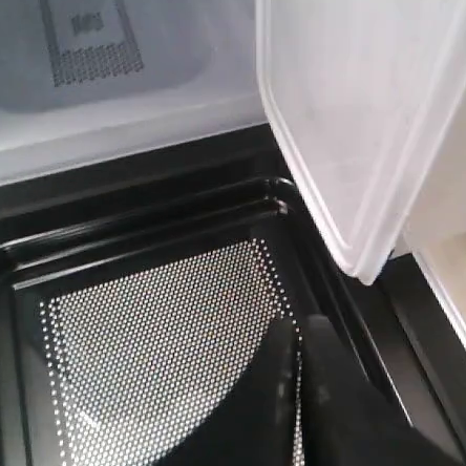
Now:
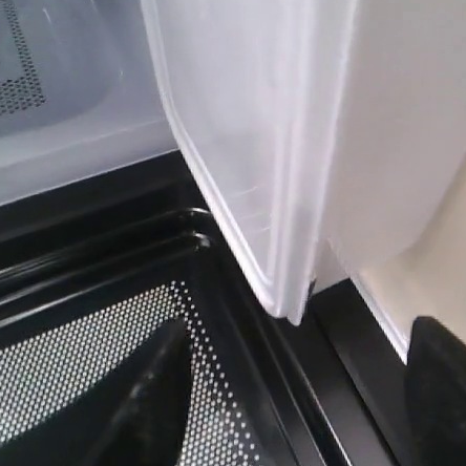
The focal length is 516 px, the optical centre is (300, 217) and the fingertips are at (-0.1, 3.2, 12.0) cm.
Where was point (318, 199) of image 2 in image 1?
[418, 180]
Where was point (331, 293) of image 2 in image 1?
[397, 263]
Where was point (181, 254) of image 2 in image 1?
[263, 215]
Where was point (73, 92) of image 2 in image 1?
[170, 61]
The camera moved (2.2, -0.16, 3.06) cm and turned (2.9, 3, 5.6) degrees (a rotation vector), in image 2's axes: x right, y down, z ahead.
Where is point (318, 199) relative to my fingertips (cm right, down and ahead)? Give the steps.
In image 1: (418, 180)
Lens distortion: small
Without the rotation = (418, 180) rotated by (-2.9, -3, -5.6) degrees = (387, 197)
Shift in x = 387 - 318 = 69 px
Pixels from centre = 387 - 300 = 87 px
Depth = (focal length × move right - pixels from centre × move ahead) / shift = (516 × 2.2 - 87 × 3.06) / 69 = (1135.2 - 266.22) / 69 = 868.98 / 69 = 12.6 cm
Right of the camera = (x - centre x) × depth / focal length = (318 - 300) × 12.6 / 516 = 0.4 cm
Down from the camera = (y - centre y) × depth / focal length = (199 - 217) × 12.6 / 516 = -0.4 cm
From the fingertips = (right, down, depth) - fingertips = (0.4, -0.4, 12.6) - (-0.1, 3.2, 12.0) = (0.5, -3.6, 0.6) cm
Between the fingers? no
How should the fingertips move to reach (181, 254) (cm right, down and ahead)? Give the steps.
In image 1: (263, 215)
Lens distortion: small
Without the rotation = (263, 215) rotated by (-2.9, -3, -5.6) degrees = (237, 246)
Shift in x = 237 - 181 = 56 px
Pixels from centre = 237 - 300 = -63 px
Depth = (focal length × move right - pixels from centre × move ahead) / shift = (516 × 2.2 - (-63) × 3.06) / 56 = (1135.2 - (-192.78)) / 56 = 1327.98 / 56 = 23.7 cm
Right of the camera = (x - centre x) × depth / focal length = (181 - 300) × 23.7 / 516 = -5.5 cm
Down from the camera = (y - centre y) × depth / focal length = (254 - 217) × 23.7 / 516 = 1.7 cm
From the fingertips = (right, down, depth) - fingertips = (-5.5, 1.7, 23.7) - (-0.1, 3.2, 12.0) = (-5.4, -1.5, 11.7) cm
Between the fingers? no
